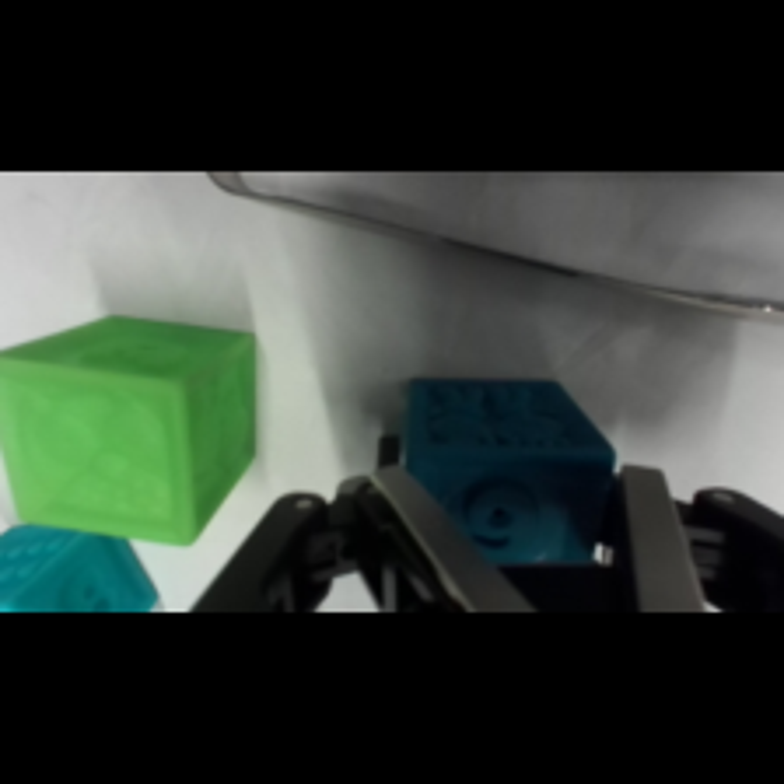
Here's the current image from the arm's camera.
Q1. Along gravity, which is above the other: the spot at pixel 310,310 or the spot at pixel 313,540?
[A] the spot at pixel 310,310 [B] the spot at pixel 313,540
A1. [B]

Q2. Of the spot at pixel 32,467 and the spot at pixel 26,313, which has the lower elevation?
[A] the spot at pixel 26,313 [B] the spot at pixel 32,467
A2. [A]

